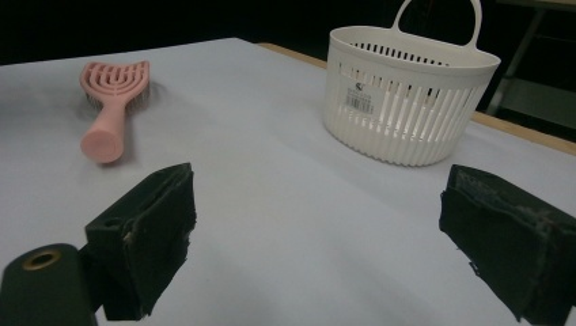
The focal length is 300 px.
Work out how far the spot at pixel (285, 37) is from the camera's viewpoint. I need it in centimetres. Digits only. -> 159.7
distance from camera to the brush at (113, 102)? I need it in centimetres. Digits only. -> 31.1
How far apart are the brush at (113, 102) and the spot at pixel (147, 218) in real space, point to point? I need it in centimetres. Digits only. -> 30.1
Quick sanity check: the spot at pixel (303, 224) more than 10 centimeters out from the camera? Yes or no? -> Yes.
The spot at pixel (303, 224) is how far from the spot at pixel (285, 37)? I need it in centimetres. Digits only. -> 155.7
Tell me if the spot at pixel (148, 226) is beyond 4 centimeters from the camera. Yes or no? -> Yes.
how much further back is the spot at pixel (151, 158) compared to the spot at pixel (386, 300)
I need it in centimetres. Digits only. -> 10.3
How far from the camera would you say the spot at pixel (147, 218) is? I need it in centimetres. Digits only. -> 6.4
